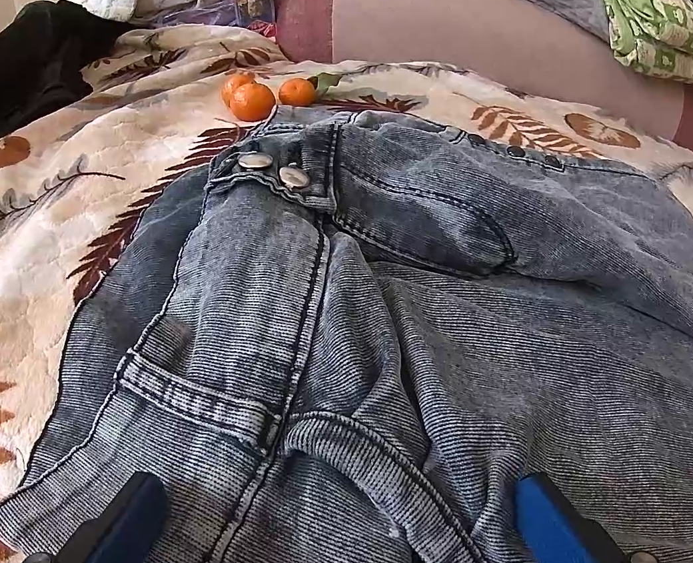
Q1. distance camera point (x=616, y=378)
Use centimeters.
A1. ~15 centimeters

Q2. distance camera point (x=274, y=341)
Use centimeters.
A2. ~13 centimeters

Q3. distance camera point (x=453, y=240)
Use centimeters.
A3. ~18 centimeters

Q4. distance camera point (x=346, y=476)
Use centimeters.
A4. ~10 centimeters

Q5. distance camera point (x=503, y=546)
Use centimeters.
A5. ~9 centimeters

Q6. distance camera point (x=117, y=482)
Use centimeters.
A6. ~10 centimeters

